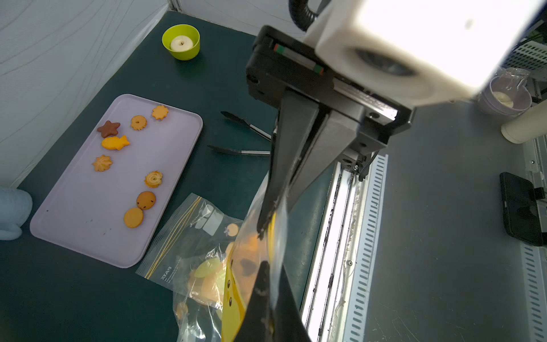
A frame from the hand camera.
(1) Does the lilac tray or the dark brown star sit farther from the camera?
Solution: It's the dark brown star.
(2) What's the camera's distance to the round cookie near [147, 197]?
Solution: The camera is 45.9 centimetres from the round cookie near [147, 197].
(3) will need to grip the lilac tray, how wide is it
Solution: Close to 27.1 centimetres.
